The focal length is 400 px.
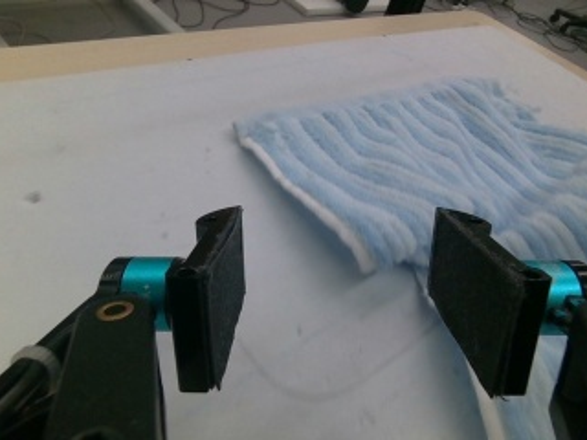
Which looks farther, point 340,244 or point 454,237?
point 340,244

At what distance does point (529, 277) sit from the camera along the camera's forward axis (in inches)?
2.80

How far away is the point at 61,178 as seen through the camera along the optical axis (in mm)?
184

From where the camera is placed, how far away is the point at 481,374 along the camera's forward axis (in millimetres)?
80

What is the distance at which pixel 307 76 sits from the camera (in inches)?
11.71

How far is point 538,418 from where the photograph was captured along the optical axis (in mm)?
134

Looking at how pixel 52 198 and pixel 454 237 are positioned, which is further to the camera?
pixel 52 198

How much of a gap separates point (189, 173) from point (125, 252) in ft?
0.183

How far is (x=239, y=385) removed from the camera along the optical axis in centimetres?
13.9

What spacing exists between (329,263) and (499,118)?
198 millimetres

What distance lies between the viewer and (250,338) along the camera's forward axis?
0.152 metres

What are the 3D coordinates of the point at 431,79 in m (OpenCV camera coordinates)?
(0.118, -0.120, 0.336)

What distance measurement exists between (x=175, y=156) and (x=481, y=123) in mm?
214

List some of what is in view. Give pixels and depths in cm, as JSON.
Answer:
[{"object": "towel", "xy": [461, 184], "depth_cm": 23.4}]

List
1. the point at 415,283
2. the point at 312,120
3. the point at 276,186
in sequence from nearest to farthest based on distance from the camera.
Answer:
the point at 415,283, the point at 276,186, the point at 312,120

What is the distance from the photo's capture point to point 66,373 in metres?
0.054

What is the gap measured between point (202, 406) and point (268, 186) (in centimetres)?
11.2

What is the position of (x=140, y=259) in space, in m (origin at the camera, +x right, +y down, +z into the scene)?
(-0.032, 0.008, 0.082)
